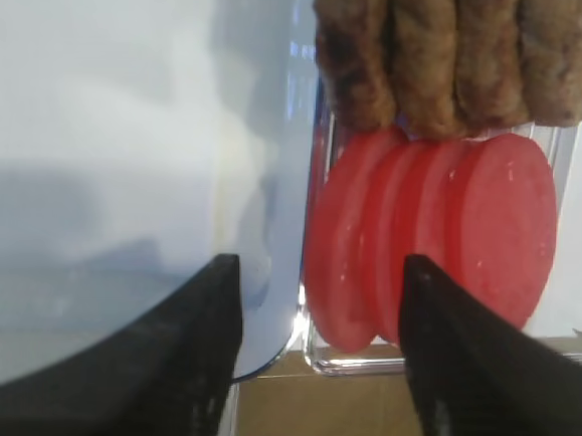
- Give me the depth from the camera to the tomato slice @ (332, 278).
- 14.7 cm
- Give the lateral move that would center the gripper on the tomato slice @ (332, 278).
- 0.3 cm right
